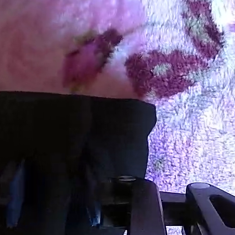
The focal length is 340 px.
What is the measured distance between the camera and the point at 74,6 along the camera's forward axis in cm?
27.2

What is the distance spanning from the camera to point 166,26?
231 millimetres

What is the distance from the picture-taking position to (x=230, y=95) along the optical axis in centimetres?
20.5

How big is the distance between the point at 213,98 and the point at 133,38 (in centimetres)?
7.5

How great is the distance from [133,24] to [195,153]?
0.346 feet

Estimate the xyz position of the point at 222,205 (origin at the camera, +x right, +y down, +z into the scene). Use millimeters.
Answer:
(29, 24, 85)

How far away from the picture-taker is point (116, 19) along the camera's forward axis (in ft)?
0.822

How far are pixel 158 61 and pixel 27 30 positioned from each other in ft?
0.447

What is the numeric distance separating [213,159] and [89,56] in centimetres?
12.3

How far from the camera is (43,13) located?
0.287 metres

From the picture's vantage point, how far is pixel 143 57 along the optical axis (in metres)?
0.236

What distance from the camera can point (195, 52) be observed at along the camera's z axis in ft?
0.719

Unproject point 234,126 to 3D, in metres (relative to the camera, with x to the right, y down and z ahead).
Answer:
(0.074, 0.007, 0.201)

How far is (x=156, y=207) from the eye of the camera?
0.269ft

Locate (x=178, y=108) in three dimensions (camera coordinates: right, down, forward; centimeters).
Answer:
(4.1, -0.5, 22.0)

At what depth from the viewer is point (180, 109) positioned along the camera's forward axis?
219mm

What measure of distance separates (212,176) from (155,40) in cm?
10.2
